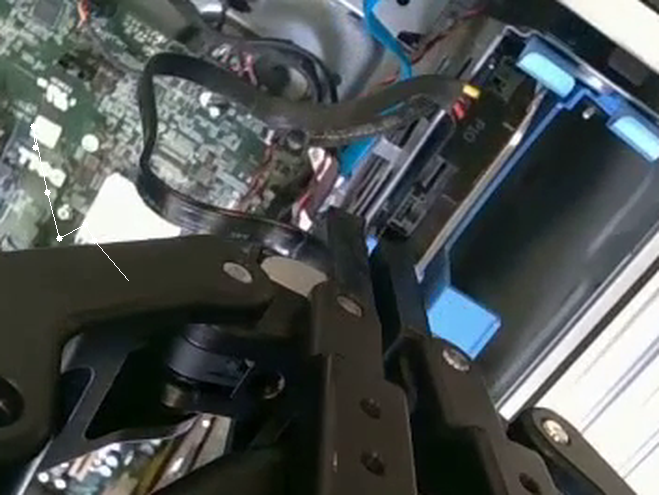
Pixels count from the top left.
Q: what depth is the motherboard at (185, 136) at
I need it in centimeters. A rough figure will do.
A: Roughly 37 cm
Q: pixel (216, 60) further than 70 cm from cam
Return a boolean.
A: False
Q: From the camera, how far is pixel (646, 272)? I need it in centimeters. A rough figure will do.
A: Roughly 21 cm
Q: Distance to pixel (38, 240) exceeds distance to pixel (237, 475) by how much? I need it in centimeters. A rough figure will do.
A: Roughly 31 cm
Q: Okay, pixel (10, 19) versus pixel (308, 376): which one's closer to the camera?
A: Pixel (308, 376)
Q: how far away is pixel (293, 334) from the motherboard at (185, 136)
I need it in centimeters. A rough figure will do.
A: Roughly 27 cm
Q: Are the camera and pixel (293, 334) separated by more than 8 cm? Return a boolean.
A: True
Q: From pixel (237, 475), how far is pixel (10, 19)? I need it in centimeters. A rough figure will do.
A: Roughly 34 cm
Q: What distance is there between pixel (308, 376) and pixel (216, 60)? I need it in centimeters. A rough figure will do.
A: Roughly 27 cm
